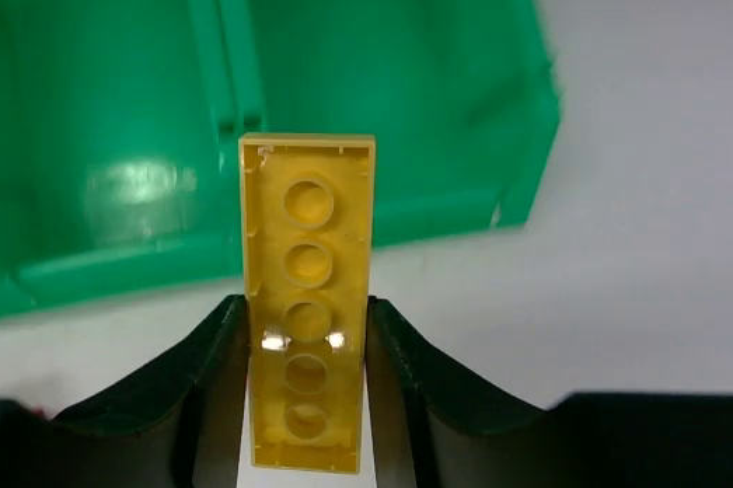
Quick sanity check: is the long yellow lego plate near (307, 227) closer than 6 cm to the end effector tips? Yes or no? Yes.
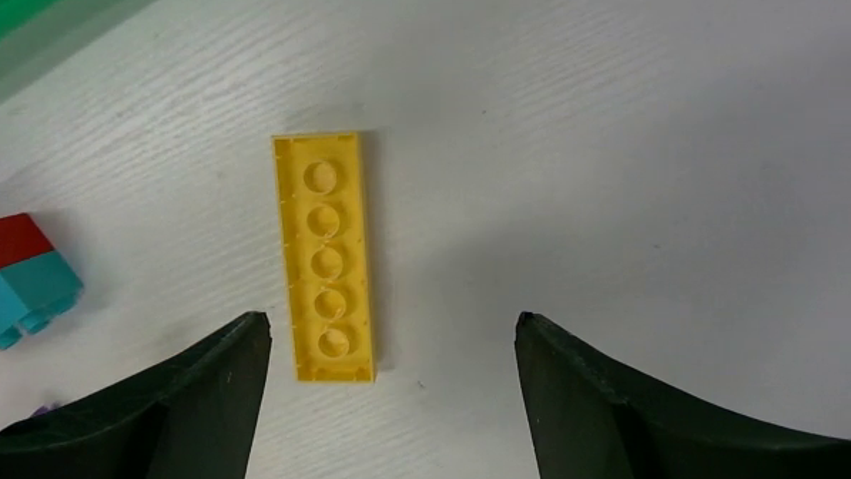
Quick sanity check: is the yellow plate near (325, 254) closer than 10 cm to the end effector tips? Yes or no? Yes.
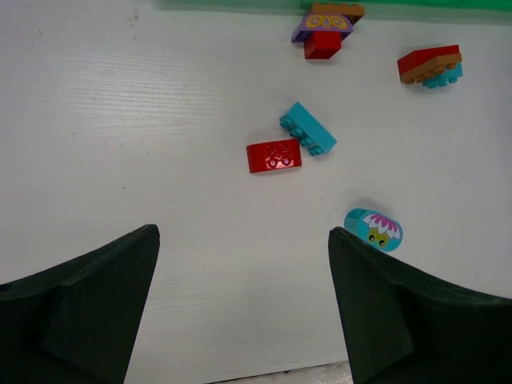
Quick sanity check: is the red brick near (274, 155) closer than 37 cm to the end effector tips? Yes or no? Yes.
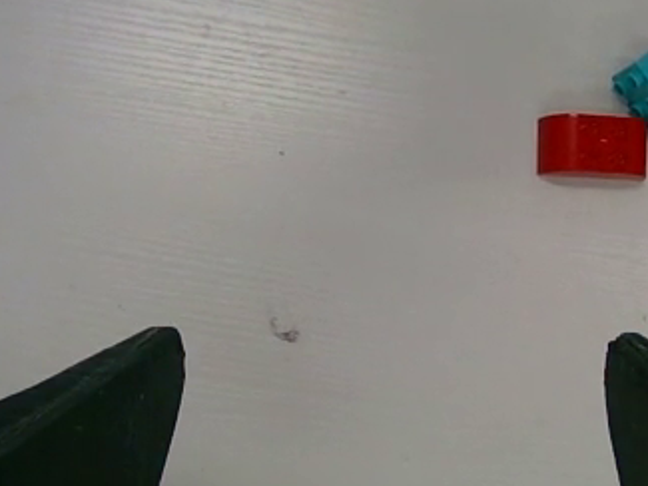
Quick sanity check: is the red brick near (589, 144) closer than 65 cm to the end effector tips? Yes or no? Yes.
